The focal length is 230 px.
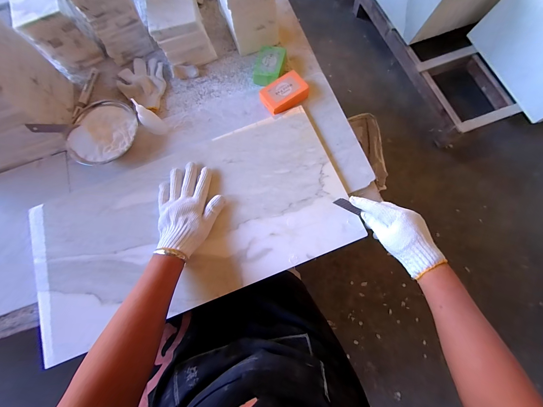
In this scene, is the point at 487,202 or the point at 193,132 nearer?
the point at 193,132

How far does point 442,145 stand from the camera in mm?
1335

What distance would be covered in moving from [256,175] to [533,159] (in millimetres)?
1812

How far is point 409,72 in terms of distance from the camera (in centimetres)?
137.0

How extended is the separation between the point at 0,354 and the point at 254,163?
6.478 ft

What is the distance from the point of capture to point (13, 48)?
18.36 inches

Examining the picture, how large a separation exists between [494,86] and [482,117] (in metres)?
0.21

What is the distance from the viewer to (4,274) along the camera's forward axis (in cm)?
46.4

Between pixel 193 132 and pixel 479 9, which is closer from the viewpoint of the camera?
pixel 193 132

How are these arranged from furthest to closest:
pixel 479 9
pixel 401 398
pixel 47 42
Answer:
pixel 479 9
pixel 401 398
pixel 47 42

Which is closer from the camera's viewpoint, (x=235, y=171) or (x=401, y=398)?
(x=235, y=171)

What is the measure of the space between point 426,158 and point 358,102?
1.769 ft

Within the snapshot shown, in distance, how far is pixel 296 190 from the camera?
18.02 inches

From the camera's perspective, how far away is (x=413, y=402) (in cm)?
105.8

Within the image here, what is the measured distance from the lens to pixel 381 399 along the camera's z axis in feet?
3.57

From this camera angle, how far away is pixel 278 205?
453 mm

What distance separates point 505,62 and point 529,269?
108.4 centimetres

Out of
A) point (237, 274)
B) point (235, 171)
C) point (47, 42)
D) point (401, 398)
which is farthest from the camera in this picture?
point (401, 398)

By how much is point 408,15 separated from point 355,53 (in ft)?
1.26

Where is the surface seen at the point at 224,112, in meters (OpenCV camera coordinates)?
(-0.108, -0.208, 0.530)

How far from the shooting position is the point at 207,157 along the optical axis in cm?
49.4

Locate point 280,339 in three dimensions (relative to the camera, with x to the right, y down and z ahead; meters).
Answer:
(0.021, 0.312, 0.531)

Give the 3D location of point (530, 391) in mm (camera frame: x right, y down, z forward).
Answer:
(298, 217, 267)
